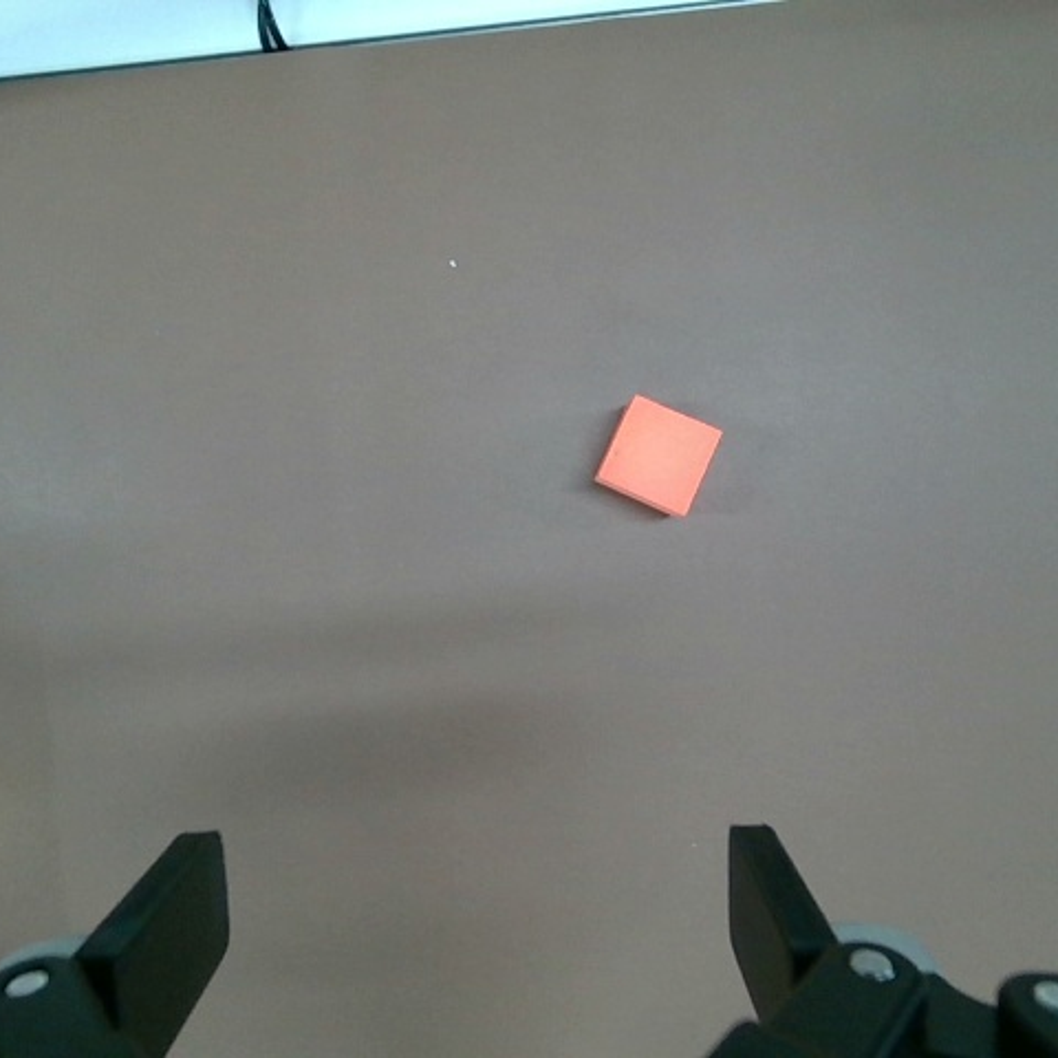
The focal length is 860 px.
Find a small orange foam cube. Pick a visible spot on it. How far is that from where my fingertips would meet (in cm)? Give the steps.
Where the fingertips would meet: pixel (478, 843), depth ≈ 16.4 cm
Small orange foam cube: pixel (657, 452), depth ≈ 55.0 cm
Forward = object depth - fingertip depth = 55.0 - 16.4 = 38.6 cm
Right of the fingertips ≈ 9.0 cm
Down from the fingertips ≈ -11.1 cm
Total distance = √(forward² + right² + down²) = √(38.6² + 9.0² + (-11.1)²) = 41.2 cm
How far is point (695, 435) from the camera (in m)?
0.548
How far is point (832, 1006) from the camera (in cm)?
9.7
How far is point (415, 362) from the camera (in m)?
0.611
